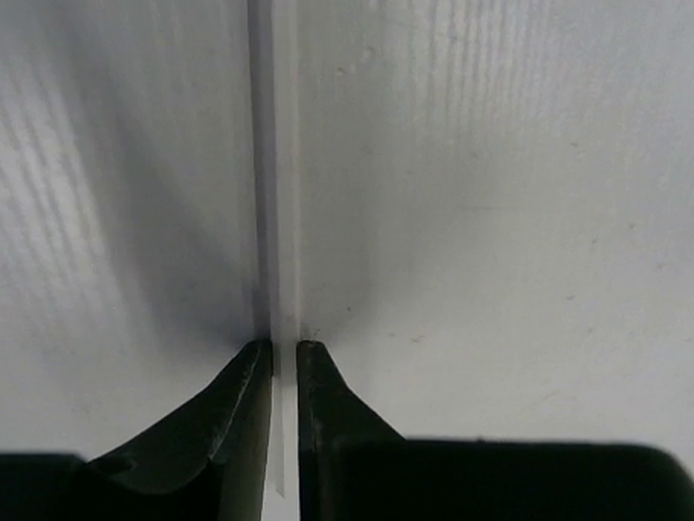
How far from the camera would you say point (667, 108) is? Report lengths in millimetres. Answer: About 132 millimeters
What is the distance between the camera and point (214, 231)? Report lengths in millimetres. Answer: About 119 millimeters
From where the camera stands, is point (148, 412) or point (15, 286) closer? Answer: Point (15, 286)
Work out whether point (88, 134) or point (650, 400) is the more distant one. Answer: Point (650, 400)
